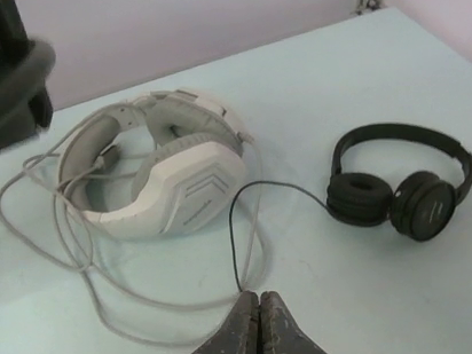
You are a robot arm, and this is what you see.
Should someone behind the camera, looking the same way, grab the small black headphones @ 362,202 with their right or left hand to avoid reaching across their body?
Right.
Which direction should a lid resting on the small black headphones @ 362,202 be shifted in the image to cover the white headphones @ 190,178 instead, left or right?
Left.
